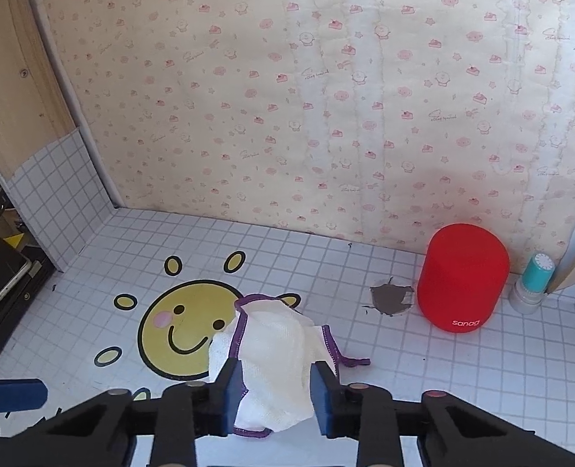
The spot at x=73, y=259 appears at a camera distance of 431 mm.
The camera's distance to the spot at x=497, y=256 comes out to 261 mm.
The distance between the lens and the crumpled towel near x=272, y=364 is 221 mm.
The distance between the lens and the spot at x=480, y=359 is 273 mm.
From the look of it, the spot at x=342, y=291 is 350 mm from the camera.
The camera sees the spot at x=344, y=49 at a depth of 254 mm.
